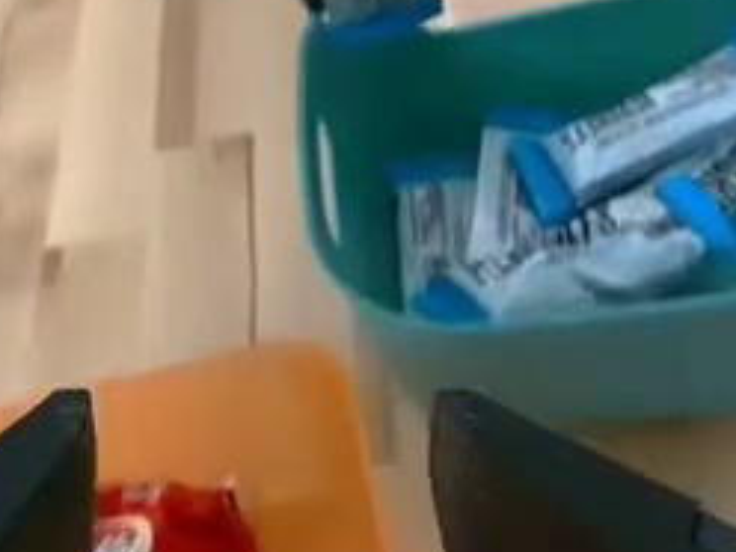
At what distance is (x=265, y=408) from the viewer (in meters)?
0.256

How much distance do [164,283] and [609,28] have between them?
174 mm

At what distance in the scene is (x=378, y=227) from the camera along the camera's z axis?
32.5cm

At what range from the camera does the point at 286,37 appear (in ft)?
1.395

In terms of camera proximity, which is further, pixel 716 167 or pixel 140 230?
pixel 140 230

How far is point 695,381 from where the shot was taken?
0.846ft

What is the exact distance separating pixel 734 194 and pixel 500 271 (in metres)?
0.082

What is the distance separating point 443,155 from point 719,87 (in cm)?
8.8

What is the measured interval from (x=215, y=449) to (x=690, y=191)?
15.9 cm

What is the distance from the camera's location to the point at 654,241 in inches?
11.50

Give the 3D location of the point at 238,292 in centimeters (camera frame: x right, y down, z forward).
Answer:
(-4.7, 0.6, 34.1)

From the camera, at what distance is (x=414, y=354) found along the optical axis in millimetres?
240

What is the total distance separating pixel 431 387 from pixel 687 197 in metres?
0.103

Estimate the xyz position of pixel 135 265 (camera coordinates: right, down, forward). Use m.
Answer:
(-0.089, -0.004, 0.356)

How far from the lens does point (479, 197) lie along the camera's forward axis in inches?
12.62

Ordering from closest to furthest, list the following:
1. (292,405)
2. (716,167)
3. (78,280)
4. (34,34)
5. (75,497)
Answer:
(75,497)
(292,405)
(716,167)
(78,280)
(34,34)

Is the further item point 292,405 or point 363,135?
point 363,135

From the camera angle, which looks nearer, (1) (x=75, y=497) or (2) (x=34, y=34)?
(1) (x=75, y=497)

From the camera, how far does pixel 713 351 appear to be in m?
0.240

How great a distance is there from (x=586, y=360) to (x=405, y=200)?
120 millimetres

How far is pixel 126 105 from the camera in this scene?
1.365 ft

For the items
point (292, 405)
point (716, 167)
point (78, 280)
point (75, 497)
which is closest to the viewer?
point (75, 497)

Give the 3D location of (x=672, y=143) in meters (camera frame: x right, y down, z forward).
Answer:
(0.089, -0.040, 0.313)
